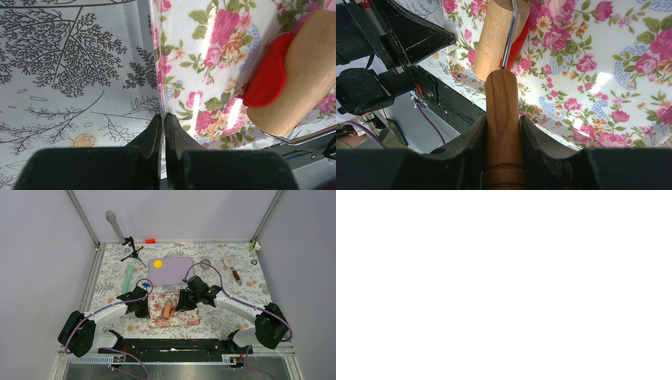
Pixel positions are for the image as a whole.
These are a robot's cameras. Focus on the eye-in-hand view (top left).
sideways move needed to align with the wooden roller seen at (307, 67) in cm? 9.9 cm right
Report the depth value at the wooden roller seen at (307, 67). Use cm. Roughly 11.8 cm
